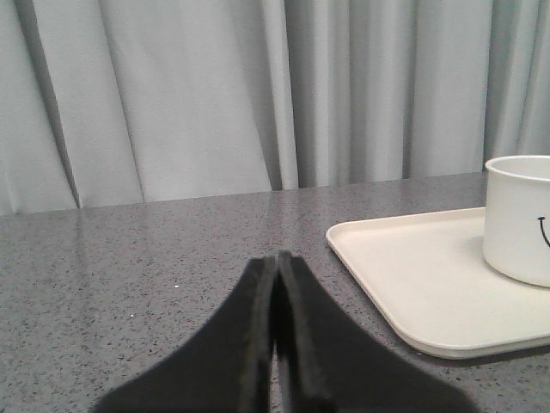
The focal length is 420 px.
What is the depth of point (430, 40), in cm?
65.4
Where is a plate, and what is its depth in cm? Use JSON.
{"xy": [404, 267], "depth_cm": 37.0}
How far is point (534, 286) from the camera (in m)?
0.326
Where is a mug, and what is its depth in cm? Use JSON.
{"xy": [519, 215], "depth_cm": 31.5}
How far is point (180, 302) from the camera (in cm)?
33.9
